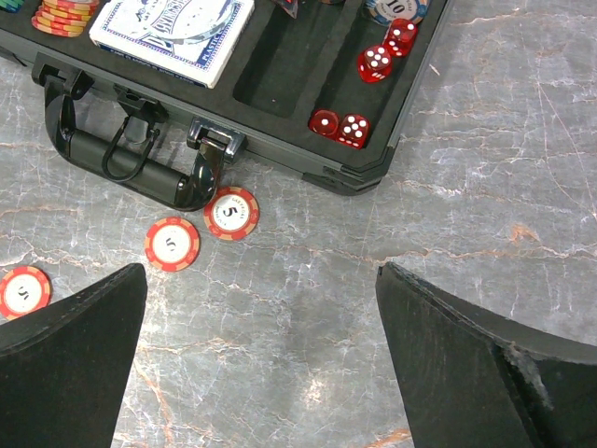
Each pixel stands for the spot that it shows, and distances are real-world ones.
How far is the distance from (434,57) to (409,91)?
88 mm

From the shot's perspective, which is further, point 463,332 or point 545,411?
point 463,332

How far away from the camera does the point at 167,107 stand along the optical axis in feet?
0.851

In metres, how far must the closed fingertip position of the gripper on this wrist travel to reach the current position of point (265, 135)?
0.123

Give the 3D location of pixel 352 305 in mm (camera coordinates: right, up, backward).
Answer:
(36, -56, -282)

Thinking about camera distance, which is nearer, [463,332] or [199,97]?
[463,332]

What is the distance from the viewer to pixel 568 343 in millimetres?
81

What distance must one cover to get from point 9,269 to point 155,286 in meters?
0.111

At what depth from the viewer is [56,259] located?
0.918 feet

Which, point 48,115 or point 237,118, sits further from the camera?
point 48,115

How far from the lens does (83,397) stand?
9.4 cm

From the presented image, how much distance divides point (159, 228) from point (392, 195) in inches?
6.70

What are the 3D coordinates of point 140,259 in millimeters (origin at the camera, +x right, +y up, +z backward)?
(-114, -25, -282)

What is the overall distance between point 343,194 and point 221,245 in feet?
0.306

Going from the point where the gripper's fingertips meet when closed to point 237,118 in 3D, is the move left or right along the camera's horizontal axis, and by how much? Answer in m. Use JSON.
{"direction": "left", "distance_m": 0.024}

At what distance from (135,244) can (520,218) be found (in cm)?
27.6

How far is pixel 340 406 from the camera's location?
0.268m

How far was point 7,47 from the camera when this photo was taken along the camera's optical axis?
0.278 metres

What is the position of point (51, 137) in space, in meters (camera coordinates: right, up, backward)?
(-0.180, 0.063, -0.280)

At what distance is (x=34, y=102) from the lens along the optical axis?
0.305 metres

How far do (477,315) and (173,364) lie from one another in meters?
0.226

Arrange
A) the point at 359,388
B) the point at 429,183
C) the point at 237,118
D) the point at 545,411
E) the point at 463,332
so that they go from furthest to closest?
the point at 429,183, the point at 359,388, the point at 237,118, the point at 463,332, the point at 545,411

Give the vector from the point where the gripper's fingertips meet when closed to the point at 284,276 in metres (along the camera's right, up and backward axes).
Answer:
(0.004, -0.020, -0.135)

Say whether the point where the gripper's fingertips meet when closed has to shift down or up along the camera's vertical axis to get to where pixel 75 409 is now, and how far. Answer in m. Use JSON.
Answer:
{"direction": "down", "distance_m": 0.026}

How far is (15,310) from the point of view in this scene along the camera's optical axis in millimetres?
268

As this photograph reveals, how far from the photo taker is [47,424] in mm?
78

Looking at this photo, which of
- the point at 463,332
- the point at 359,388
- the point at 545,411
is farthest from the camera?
the point at 359,388
